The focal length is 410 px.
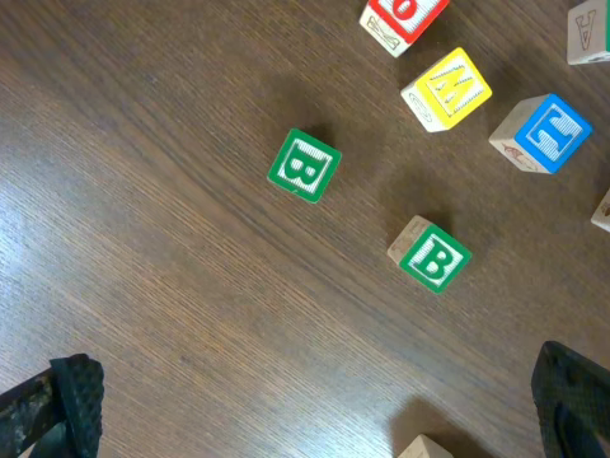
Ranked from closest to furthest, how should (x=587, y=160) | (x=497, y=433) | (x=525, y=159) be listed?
(x=525, y=159) < (x=587, y=160) < (x=497, y=433)

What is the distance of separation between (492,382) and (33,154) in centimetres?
32.3

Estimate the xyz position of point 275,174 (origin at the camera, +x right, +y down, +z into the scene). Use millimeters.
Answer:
(-16, -28, 217)

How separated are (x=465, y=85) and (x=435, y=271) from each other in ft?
0.323

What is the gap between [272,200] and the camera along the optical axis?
0.250 metres

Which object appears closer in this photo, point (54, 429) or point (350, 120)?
point (54, 429)

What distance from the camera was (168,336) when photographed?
26.6 cm

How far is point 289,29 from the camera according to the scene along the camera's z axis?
0.766 feet

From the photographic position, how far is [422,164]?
0.810 feet

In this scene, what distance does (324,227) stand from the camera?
25.3 cm

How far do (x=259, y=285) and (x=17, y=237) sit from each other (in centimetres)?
15.3

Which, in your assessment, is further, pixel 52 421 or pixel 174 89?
pixel 174 89

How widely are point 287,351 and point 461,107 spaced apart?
178 mm

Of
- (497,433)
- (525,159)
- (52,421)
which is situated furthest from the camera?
(497,433)

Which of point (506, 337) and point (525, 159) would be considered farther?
point (506, 337)

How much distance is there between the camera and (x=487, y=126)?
24.3 cm

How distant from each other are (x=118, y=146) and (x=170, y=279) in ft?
0.281

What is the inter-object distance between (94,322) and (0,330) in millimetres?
62

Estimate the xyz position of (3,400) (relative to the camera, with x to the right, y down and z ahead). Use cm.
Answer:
(-5.1, 2.9, 7.0)

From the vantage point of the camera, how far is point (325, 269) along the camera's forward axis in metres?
0.258

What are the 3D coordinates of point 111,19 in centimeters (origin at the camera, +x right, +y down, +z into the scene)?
(-11.0, -11.9, 23.2)

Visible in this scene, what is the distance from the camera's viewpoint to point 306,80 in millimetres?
238

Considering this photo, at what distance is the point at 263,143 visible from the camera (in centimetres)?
24.4
